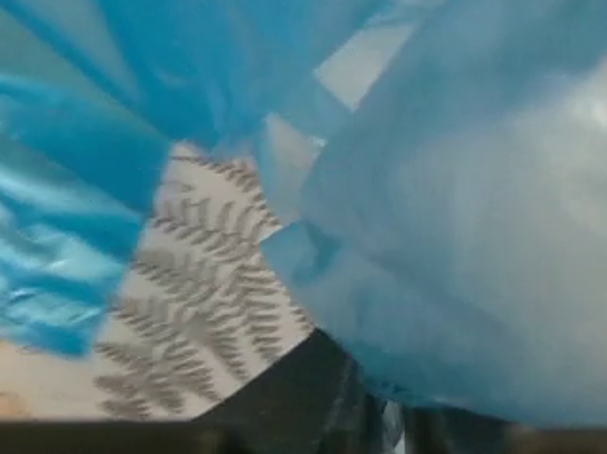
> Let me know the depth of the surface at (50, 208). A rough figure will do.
26 cm.
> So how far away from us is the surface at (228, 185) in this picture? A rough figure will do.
31 cm.
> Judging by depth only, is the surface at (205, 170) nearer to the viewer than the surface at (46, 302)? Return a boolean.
False
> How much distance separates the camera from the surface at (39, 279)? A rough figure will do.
26 cm.
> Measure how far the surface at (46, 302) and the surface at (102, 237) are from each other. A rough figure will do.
3 cm.
